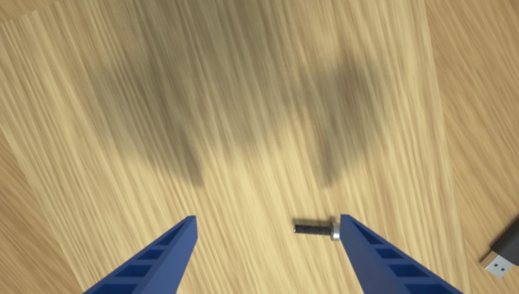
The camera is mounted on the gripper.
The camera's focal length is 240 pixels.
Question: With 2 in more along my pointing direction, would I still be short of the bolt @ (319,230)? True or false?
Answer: False

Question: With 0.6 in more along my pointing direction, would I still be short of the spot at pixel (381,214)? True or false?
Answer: True

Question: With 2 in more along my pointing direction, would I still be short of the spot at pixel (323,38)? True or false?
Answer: False

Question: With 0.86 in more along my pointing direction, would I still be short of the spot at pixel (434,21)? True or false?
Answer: True

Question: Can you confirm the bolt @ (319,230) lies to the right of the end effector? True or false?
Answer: True

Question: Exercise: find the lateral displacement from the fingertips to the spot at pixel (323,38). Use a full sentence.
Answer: The side offset from the fingertips to the spot at pixel (323,38) works out to 3.0 cm right.

